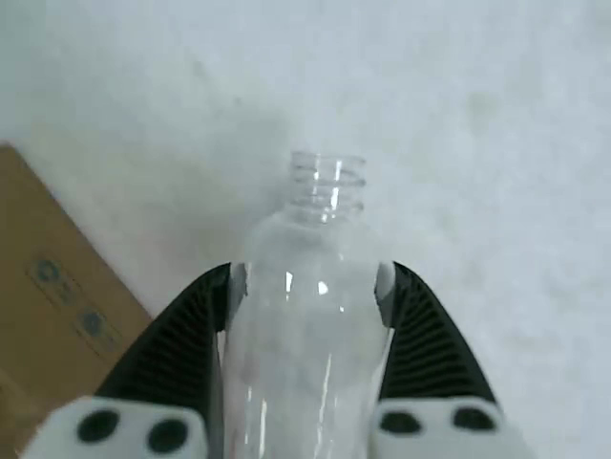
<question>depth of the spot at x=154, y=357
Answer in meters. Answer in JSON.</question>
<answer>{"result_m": 0.092}</answer>
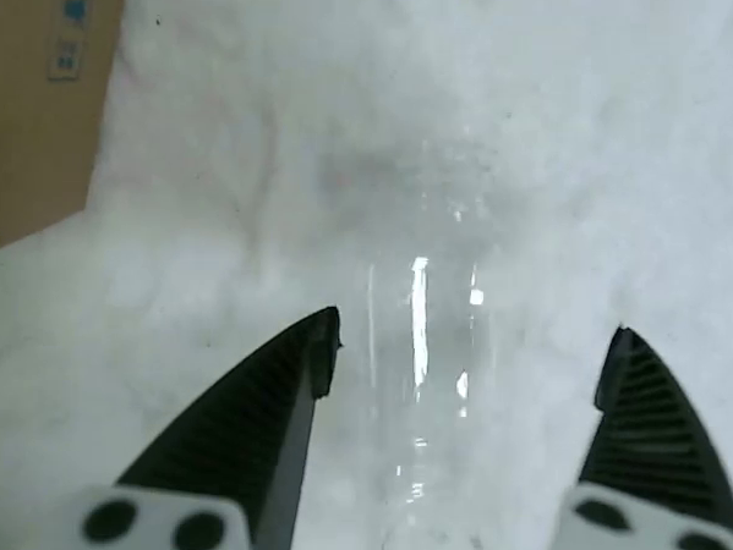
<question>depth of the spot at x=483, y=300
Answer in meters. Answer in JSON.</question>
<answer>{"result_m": 0.154}</answer>
